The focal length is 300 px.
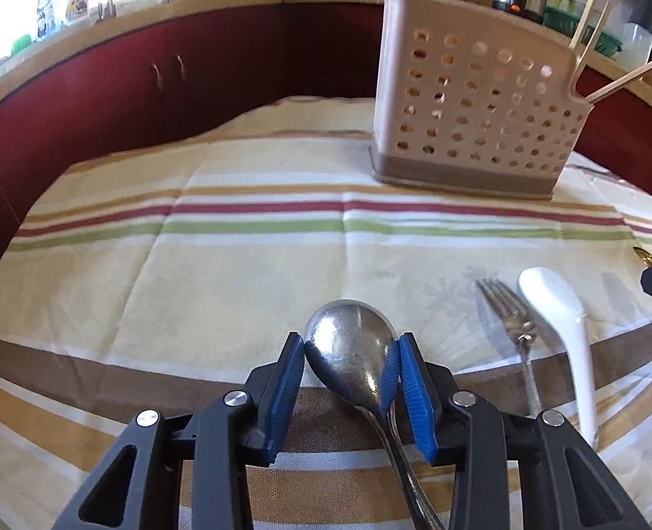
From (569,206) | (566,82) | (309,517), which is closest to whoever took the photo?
(309,517)

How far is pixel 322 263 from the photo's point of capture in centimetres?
17.0

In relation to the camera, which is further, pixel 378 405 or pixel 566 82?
pixel 566 82

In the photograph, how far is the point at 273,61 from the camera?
2.292 ft

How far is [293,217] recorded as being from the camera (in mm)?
196

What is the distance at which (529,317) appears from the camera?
0.448ft

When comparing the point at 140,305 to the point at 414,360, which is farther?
the point at 140,305

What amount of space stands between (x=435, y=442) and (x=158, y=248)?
0.19 metres

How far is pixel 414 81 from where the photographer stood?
0.531 feet

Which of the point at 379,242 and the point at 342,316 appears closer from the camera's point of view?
the point at 342,316

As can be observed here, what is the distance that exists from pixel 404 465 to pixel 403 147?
0.646ft

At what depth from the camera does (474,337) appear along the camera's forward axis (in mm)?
138

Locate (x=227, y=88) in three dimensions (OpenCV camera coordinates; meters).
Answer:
(-0.250, -0.430, 0.624)

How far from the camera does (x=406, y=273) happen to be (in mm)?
165

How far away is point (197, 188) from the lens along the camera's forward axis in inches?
8.68

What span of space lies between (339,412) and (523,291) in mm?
126

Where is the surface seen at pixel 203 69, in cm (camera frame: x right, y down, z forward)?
(-28.4, -43.2, 53.3)

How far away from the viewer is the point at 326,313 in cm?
13.0

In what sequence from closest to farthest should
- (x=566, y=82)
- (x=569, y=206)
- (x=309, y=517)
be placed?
(x=309, y=517), (x=566, y=82), (x=569, y=206)

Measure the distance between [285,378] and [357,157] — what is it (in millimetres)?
209

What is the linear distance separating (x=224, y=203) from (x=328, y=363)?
0.478ft

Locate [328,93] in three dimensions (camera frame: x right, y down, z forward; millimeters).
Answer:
(0, -473, 740)

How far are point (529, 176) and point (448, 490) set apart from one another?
23.9cm
